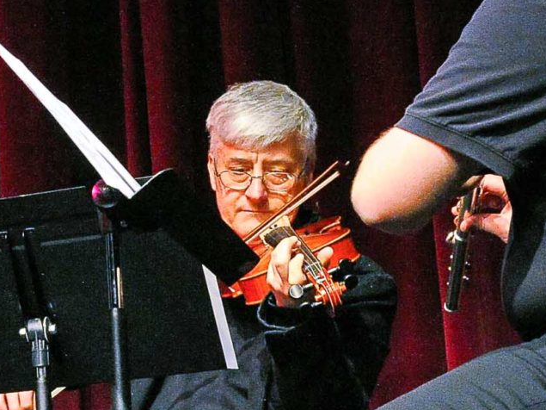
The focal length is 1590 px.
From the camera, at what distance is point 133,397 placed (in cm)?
280

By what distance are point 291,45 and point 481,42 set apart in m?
1.78

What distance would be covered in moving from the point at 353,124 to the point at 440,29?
0.90 feet

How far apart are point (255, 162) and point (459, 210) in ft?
2.22

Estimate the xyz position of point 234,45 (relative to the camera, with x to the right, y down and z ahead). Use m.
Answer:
(-0.09, -0.35, 3.55)

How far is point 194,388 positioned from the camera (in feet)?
9.25

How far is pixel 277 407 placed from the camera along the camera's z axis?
270 centimetres

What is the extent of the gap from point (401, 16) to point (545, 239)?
1.71 metres

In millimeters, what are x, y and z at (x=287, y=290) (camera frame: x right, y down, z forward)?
(21, 133, 2531)

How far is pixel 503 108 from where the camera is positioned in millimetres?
1870

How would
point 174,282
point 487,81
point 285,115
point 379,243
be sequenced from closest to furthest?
point 487,81, point 174,282, point 285,115, point 379,243

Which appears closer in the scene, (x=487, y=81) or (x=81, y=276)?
(x=487, y=81)

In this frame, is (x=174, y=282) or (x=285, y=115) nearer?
(x=174, y=282)

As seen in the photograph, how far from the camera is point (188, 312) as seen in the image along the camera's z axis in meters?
2.30

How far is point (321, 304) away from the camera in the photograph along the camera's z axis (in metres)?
2.56

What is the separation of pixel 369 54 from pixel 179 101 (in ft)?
1.39

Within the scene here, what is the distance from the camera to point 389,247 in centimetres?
350

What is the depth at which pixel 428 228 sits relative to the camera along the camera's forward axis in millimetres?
3483

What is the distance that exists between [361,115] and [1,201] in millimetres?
1438

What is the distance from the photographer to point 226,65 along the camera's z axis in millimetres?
3536

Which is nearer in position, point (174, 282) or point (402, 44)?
point (174, 282)

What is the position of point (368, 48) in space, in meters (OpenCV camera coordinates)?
(0.20, -0.34, 3.57)

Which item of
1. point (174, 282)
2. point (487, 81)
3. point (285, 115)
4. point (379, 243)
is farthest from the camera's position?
point (379, 243)
